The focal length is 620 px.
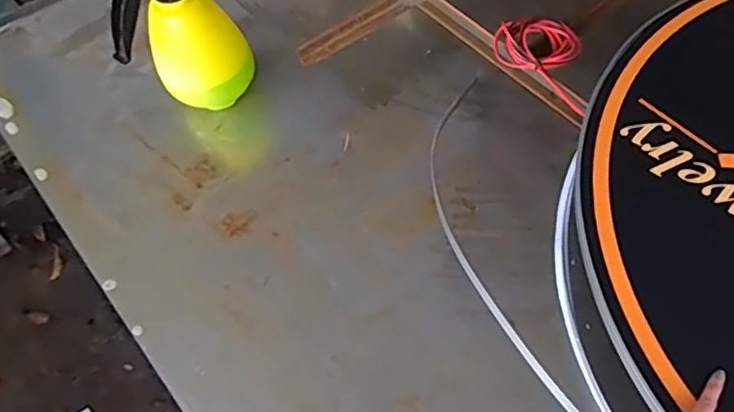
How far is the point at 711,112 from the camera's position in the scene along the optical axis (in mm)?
728

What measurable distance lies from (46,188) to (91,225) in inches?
4.34

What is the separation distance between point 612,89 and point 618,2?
282 millimetres

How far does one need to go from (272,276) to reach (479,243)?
28.3cm

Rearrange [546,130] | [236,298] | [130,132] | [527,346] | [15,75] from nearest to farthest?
[527,346] < [236,298] < [546,130] < [130,132] < [15,75]

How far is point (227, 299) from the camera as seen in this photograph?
2.793 feet

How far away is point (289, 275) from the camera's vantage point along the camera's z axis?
2.831 ft

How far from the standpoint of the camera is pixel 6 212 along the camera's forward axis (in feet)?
6.447

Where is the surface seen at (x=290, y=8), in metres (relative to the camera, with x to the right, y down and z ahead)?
(-0.137, -0.375, 1.187)

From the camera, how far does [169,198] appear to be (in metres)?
0.969

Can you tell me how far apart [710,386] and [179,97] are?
827 millimetres

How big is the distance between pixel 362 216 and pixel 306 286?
126 millimetres

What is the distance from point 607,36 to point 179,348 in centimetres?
76.5

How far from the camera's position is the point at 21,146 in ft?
3.605

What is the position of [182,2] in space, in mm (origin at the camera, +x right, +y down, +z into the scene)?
(-256, -292, 918)

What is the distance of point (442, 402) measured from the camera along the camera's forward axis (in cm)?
76.1

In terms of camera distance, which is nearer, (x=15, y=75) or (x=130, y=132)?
(x=130, y=132)

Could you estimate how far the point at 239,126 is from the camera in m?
1.040

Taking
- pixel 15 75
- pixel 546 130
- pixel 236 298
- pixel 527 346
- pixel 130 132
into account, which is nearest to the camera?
pixel 527 346

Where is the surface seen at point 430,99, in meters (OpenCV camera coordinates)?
(0.107, -0.175, 1.001)

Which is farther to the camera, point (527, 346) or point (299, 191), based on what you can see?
point (299, 191)

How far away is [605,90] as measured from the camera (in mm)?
763
